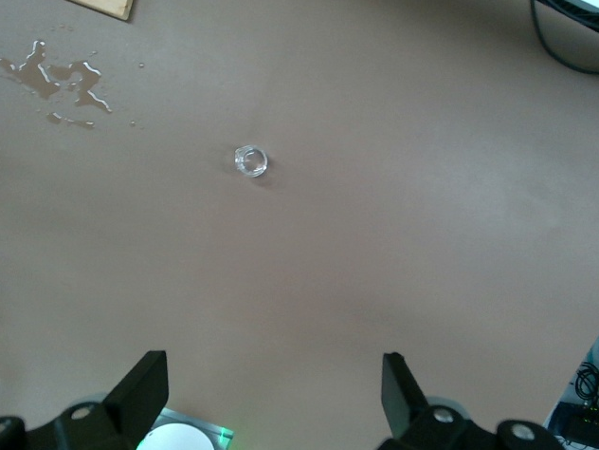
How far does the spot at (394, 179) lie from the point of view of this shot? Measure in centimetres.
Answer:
63.9 centimetres
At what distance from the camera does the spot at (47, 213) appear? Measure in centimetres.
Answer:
62.9 centimetres
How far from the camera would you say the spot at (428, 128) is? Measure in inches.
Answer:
24.6 inches
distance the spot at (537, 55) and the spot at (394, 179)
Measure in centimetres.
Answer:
31.5 centimetres
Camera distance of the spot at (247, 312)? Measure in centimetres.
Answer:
67.2 centimetres
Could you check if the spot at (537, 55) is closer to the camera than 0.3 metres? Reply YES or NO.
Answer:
NO
